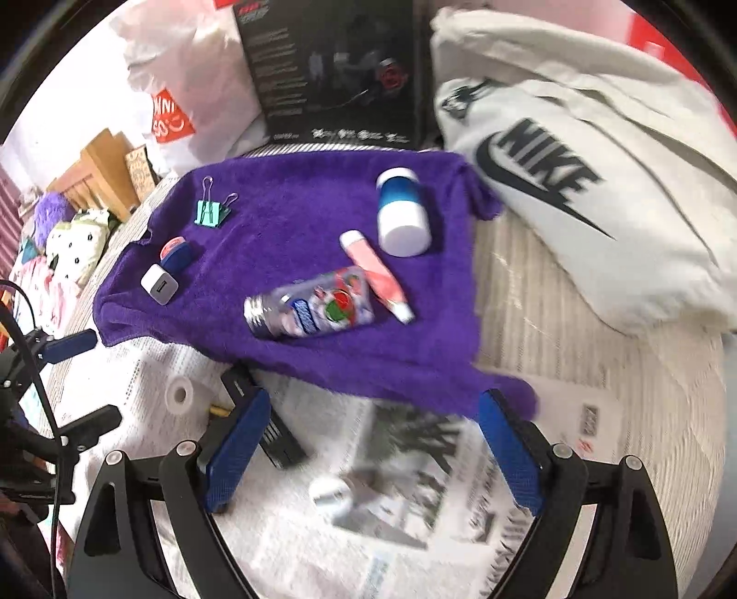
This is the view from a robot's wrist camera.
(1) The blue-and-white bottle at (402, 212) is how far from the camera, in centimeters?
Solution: About 19.3 centimeters from the camera.
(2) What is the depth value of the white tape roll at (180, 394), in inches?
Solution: Approximately 6.1 inches.
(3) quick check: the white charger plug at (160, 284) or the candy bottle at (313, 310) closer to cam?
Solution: Looks like the candy bottle.
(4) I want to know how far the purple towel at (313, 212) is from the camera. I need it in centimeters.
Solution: That's 25.1 centimeters.
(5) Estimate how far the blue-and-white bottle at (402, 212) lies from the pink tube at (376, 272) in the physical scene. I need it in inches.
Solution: 1.9 inches or so.
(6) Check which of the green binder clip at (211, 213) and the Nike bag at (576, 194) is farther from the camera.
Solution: The green binder clip is further away.
